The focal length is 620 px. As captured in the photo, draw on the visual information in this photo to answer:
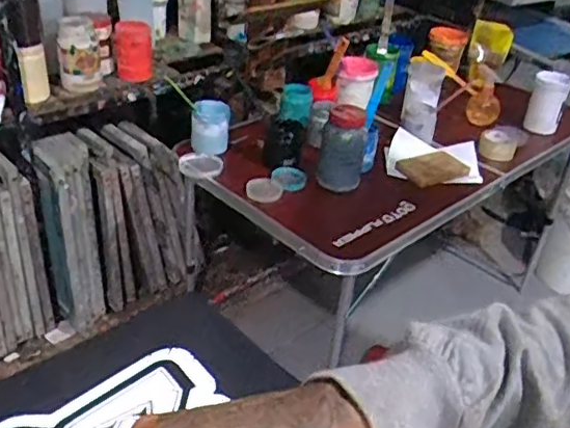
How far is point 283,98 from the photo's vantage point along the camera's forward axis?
1614 millimetres

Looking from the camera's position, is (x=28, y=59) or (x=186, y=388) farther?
(x=28, y=59)

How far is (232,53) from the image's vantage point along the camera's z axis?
172.0cm

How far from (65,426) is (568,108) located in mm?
1551

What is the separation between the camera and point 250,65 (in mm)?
1686

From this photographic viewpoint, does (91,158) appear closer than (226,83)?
Yes

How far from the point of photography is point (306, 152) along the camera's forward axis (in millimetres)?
1290

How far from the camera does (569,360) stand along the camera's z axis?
0.317 meters

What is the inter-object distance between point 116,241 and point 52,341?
0.319m

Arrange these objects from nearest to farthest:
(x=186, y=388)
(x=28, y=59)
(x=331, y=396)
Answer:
(x=331, y=396), (x=186, y=388), (x=28, y=59)

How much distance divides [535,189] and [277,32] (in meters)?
1.070

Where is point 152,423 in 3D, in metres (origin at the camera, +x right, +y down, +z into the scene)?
(-0.059, 0.093, 0.274)

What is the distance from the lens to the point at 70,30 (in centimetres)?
140.2

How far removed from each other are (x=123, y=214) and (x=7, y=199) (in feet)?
0.922

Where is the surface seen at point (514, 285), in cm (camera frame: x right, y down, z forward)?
(80.8, 25.0, 216.8)

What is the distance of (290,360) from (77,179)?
889 millimetres

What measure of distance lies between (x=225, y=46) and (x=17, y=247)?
781 mm

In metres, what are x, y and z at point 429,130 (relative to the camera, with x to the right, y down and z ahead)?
(0.360, -0.209, 1.539)

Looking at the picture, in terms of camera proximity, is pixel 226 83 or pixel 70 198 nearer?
pixel 70 198

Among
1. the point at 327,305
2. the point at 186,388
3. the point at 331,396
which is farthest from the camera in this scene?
the point at 327,305

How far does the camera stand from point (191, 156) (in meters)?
1.342

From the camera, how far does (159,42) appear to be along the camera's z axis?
1.772m

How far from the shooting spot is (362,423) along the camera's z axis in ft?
0.848
